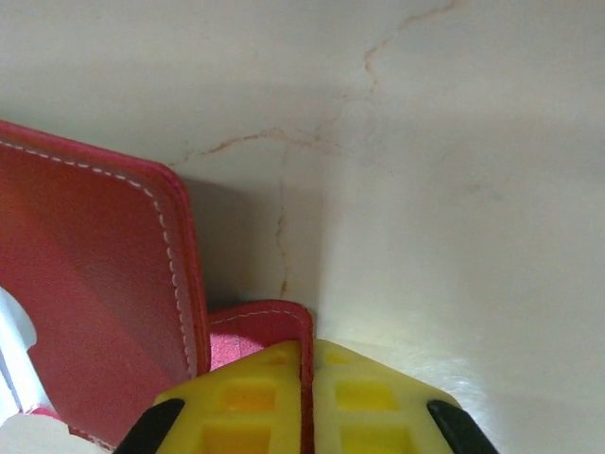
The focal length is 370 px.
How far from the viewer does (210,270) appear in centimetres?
8.5

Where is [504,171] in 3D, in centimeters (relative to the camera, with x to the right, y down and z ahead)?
(3.6, -1.0, 6.5)

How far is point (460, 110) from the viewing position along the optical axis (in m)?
0.06

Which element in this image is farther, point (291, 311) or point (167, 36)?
point (291, 311)

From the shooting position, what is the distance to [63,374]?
105mm

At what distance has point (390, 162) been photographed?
67 mm

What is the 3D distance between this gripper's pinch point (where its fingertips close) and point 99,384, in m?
0.06

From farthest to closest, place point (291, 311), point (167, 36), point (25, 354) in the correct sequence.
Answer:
point (25, 354) > point (291, 311) > point (167, 36)

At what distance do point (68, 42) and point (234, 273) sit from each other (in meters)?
0.06

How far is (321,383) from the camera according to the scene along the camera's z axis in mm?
69

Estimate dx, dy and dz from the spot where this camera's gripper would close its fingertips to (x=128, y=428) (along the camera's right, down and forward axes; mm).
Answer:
(-52, 26, 14)

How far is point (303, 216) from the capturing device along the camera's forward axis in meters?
0.07

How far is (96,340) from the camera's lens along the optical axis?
0.305 feet

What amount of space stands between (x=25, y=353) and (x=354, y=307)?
96mm

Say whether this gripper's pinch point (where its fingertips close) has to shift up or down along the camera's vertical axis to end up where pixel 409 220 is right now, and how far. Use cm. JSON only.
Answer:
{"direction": "up", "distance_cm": 3.5}

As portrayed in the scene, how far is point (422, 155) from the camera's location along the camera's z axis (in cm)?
6.5

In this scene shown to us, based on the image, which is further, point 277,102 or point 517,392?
point 517,392

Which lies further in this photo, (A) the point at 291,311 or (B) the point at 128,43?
(A) the point at 291,311

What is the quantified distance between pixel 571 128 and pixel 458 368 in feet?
0.19

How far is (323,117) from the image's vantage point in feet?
0.21

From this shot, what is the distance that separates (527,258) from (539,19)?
42mm

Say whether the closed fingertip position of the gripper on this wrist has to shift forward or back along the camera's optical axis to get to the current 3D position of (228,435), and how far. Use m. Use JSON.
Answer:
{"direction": "back", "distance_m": 0.035}

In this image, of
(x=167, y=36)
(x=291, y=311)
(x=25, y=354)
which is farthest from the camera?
(x=25, y=354)

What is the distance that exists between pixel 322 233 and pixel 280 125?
0.076ft

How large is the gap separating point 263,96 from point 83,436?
0.12 metres

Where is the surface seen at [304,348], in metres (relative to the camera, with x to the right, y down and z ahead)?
(0.001, 0.026, 0.081)

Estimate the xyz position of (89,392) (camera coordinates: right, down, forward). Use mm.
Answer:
(-60, 47, 105)
